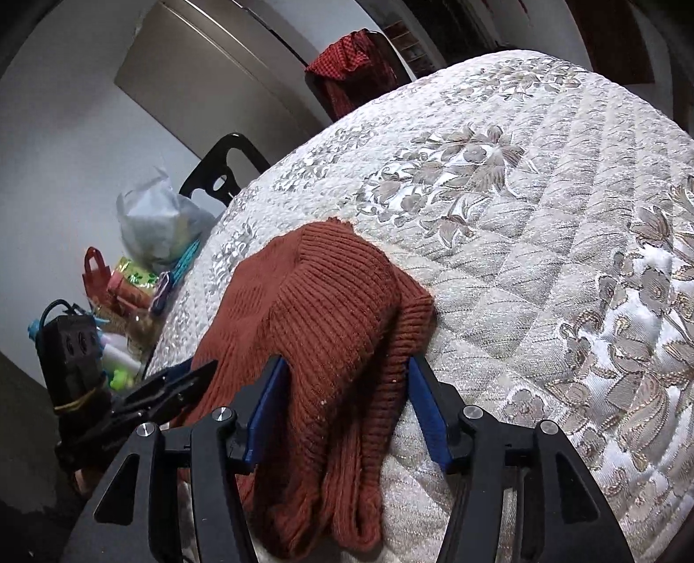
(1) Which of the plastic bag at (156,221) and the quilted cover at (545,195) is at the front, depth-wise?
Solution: The quilted cover, I think.
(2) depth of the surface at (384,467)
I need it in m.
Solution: 0.099 m or so.
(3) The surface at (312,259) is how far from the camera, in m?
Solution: Somewhere near 0.154 m.
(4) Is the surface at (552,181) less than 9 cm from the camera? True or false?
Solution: false
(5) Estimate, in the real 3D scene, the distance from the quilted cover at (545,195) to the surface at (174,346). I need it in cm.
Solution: roughly 49.1 cm
